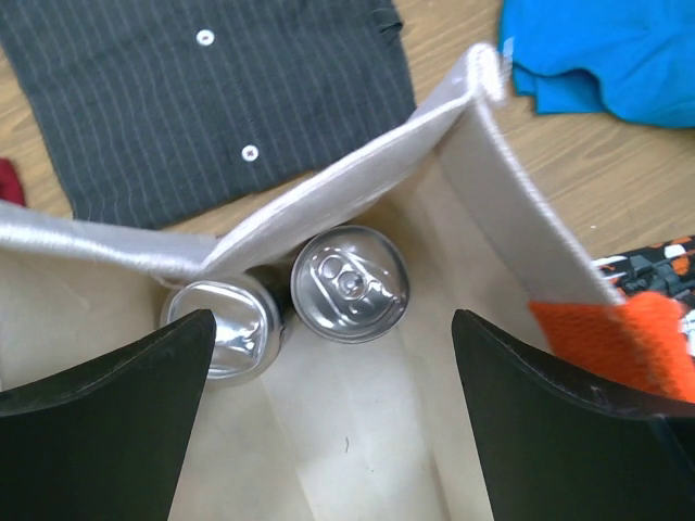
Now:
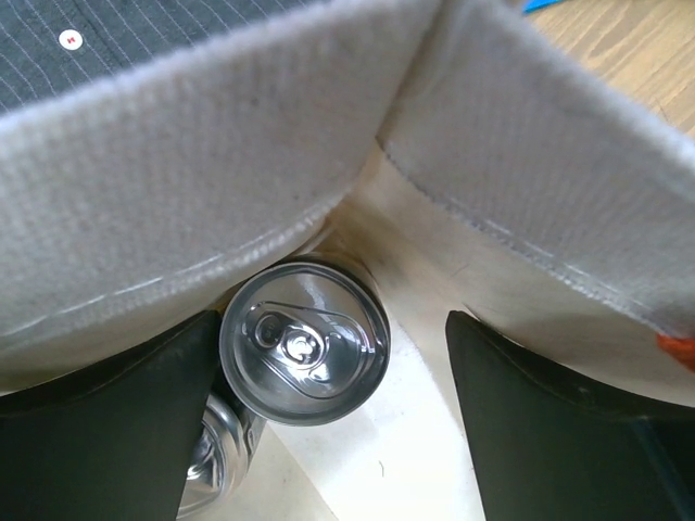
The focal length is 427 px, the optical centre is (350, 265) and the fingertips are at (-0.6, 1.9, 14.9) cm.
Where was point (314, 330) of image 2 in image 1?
[362, 275]
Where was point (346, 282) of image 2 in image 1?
[391, 248]
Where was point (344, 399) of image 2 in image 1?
[368, 329]
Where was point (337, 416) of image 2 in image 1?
[359, 340]
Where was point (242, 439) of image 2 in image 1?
[278, 334]
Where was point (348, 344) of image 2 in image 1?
[382, 291]
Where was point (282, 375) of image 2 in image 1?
[330, 299]
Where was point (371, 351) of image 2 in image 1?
[396, 300]
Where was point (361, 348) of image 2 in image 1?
[391, 296]
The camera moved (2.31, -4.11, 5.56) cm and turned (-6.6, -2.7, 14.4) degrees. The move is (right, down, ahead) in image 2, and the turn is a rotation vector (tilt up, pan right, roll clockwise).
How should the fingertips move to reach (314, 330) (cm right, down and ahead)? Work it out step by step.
In image 1: (362, 275)
Lens distortion: small
Without the rotation = (362, 275) rotated by (6.6, 2.7, -14.4) degrees = (378, 220)
Shift in y = 220 - 330 = -110 px
Pixels from centre = 220 - 265 = -45 px
Depth = (focal length · move down - pixels from centre · move ahead) / shift = (427 · (-4.11) - (-45) · 5.56) / (-110) = (-1754.97 - (-250.2)) / (-110) = -1504.77 / (-110) = 13.7 cm
Right of the camera = (x - centre x) · depth / focal length = (314 - 350) · 13.7 / 427 = -1.2 cm
Down from the camera = (y - centre y) · depth / focal length = (330 - 265) · 13.7 / 427 = 2.1 cm
From the fingertips = (right, down, depth) - fingertips = (-1.2, 2.1, 13.7) - (-0.6, 1.9, 14.9) = (-0.6, 0.2, -1.2) cm
Between the fingers? yes
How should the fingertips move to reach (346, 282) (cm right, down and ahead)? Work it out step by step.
In image 1: (391, 248)
Lens distortion: small
Without the rotation = (391, 248) rotated by (6.6, 2.7, -14.4) degrees = (400, 186)
Shift in y = 186 - 282 = -96 px
Pixels from centre = 186 - 265 = -79 px
Depth = (focal length · move down - pixels from centre · move ahead) / shift = (427 · (-4.11) - (-79) · 5.56) / (-96) = (-1754.97 - (-439.24)) / (-96) = -1315.73 / (-96) = 13.7 cm
Right of the camera = (x - centre x) · depth / focal length = (346 - 350) · 13.7 / 427 = -0.1 cm
Down from the camera = (y - centre y) · depth / focal length = (282 - 265) · 13.7 / 427 = 0.5 cm
From the fingertips = (right, down, depth) - fingertips = (-0.1, 0.5, 13.7) - (-0.6, 1.9, 14.9) = (0.5, -1.4, -1.2) cm
Between the fingers? no
